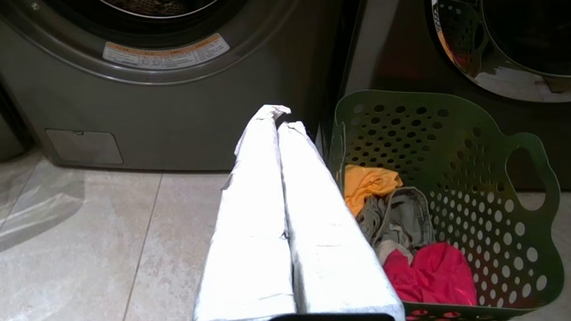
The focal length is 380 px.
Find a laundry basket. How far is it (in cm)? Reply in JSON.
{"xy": [421, 134], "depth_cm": 73.1}
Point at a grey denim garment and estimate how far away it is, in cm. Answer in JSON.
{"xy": [395, 214], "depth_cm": 79.5}
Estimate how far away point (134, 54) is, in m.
0.716
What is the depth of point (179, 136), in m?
0.841
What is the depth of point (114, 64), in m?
0.726
